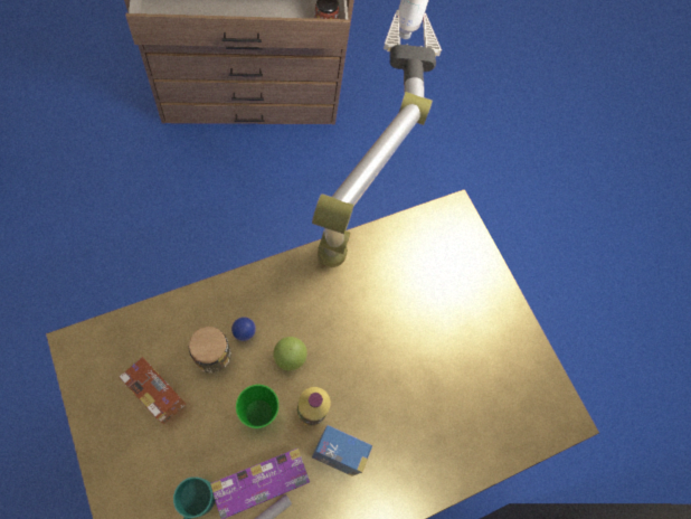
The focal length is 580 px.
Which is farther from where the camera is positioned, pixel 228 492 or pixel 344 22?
pixel 344 22

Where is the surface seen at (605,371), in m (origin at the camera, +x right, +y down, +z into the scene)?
(1.062, 0.459, 2.368)

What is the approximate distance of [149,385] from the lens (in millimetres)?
1251

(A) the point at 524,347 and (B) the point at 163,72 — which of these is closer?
(A) the point at 524,347

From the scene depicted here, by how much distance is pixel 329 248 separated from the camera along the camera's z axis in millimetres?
1407

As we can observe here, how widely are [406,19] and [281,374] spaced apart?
906mm

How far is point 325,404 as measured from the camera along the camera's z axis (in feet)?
4.047

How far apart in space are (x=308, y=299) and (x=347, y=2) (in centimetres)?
121.5

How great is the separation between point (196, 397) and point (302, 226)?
1.245 meters

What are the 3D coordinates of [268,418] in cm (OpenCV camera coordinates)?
(-17.5, 36.5, 132.4)

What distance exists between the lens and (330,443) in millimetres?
1156

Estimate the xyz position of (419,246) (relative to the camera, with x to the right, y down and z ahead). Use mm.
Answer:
(198, -34, 1540)

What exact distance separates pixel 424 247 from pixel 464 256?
0.110m

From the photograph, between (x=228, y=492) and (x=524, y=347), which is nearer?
(x=228, y=492)

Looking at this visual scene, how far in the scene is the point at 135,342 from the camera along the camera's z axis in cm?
136.3

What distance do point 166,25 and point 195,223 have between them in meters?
0.803

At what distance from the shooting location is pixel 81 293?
2.261m

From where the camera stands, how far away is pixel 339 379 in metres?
1.380

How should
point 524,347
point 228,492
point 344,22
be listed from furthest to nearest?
point 344,22 → point 524,347 → point 228,492

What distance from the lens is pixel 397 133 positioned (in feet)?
3.936

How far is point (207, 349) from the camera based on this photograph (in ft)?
4.167

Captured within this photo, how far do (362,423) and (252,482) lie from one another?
0.287m

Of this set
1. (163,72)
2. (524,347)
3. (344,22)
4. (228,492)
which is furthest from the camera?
(163,72)
